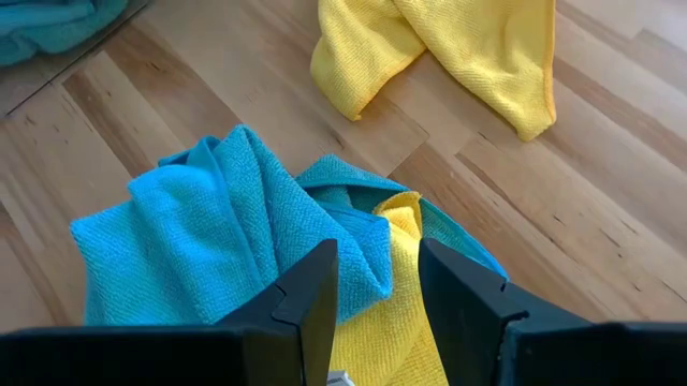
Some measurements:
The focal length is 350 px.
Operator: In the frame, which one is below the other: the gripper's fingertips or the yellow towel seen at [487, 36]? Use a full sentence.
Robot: In the frame, the gripper's fingertips are below the yellow towel seen at [487, 36].
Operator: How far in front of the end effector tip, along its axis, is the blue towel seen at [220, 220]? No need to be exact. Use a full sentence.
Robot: Ignoring sideways offset, the blue towel seen at [220, 220] is ahead of the fingertips along the tool axis by 6 cm.
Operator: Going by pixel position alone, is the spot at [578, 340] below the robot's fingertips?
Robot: Yes.
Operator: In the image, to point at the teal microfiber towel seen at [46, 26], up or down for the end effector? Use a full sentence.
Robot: To line up on the teal microfiber towel seen at [46, 26], the camera view shows the gripper should go up.
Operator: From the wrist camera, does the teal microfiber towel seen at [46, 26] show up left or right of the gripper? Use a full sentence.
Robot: With the gripper as reference, the teal microfiber towel seen at [46, 26] sits to the left.
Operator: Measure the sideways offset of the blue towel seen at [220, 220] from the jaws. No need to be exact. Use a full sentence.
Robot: The left/right displacement of the blue towel seen at [220, 220] relative to the tool tip is 7 cm left.
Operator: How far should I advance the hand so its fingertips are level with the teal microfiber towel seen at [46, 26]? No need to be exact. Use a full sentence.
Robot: Looking down the gripper's axis, the fingertips are behind the teal microfiber towel seen at [46, 26] by 19 cm.
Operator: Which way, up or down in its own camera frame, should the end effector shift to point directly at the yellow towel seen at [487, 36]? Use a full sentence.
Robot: In the wrist camera frame, the gripper points at the yellow towel seen at [487, 36] by going up.
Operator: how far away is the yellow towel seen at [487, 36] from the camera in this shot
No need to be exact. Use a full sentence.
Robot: The camera sees the yellow towel seen at [487, 36] at a depth of 24 cm.
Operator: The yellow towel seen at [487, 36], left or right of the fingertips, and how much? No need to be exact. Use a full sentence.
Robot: Lining my fingers up with the yellow towel seen at [487, 36] takes a sideways move of 8 cm right.
